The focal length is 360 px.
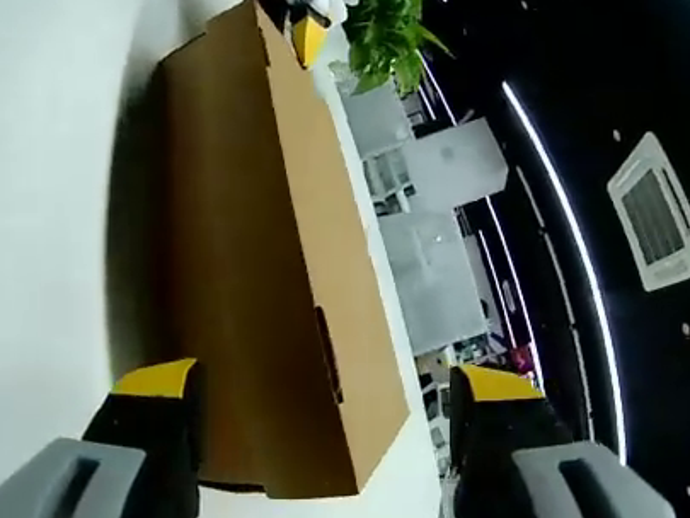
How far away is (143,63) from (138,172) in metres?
0.10

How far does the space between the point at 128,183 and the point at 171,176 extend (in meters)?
0.03

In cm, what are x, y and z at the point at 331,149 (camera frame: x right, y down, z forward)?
(-1.1, -9.1, 28.9)

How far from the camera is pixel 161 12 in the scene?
0.787ft

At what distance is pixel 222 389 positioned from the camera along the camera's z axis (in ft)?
0.51

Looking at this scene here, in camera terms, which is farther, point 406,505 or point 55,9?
point 406,505

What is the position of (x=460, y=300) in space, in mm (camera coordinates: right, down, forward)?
(377, 143, 1128)

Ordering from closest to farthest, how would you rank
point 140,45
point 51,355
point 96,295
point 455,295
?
point 51,355
point 96,295
point 140,45
point 455,295

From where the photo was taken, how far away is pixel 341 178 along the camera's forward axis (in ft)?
0.94

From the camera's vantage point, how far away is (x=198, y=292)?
16.8 cm

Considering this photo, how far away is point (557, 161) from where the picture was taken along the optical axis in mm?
3451

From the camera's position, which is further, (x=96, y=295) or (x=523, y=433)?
(x=96, y=295)

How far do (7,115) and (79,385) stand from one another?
12.9 cm

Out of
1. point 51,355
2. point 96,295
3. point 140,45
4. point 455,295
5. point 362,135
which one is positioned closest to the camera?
point 51,355

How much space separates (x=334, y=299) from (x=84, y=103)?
0.590 ft

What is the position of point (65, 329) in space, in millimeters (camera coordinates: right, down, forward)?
(-119, 36, 119)

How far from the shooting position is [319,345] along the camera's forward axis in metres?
0.15

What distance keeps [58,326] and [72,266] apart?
30 millimetres

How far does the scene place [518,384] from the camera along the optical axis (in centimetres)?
9.4

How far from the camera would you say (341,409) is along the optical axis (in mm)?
142

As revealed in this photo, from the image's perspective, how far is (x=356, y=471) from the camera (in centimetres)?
13.5

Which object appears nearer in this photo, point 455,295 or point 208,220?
point 208,220

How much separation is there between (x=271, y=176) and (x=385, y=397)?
15.1 centimetres
